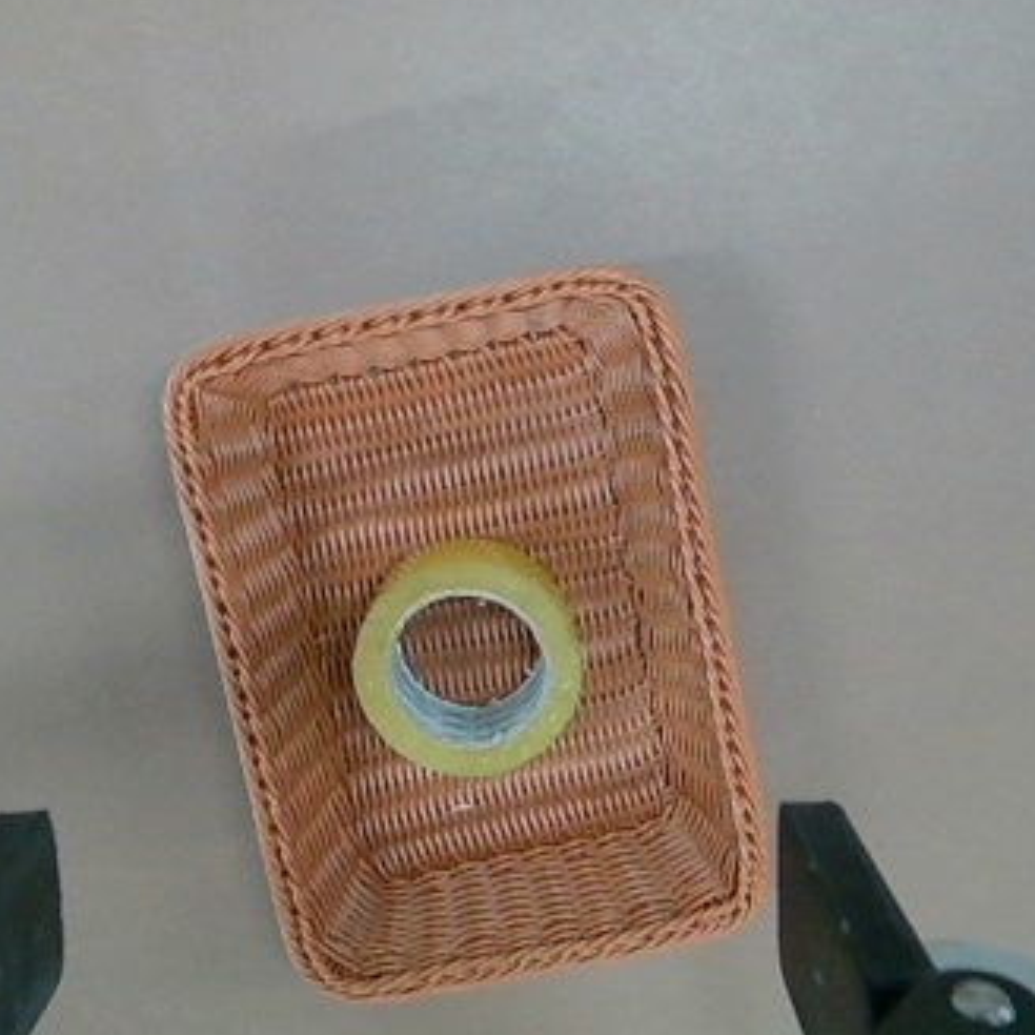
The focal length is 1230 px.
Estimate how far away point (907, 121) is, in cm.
60.5
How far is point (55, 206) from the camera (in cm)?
61.2
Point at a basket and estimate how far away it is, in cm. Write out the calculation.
Pixel: (509, 411)
Endpoints: (406, 305), (538, 967)
Size in pixels = sqrt((538 - 406)^2 + (967 - 305)^2) = 675 px
Real size: about 32.8 cm
Depth = focal length * real size / size in pixels = 1230 * 32.8 / 675 = 59.8 cm
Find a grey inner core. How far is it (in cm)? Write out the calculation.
Pixel: (452, 724)
Endpoints: (389, 670), (547, 670)
Size in pixels = 547 - 389 = 158 px
Real size: about 8.1 cm
Depth = focal length * real size / size in pixels = 1230 * 8.1 / 158 = 63.1 cm
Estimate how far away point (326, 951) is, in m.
0.604
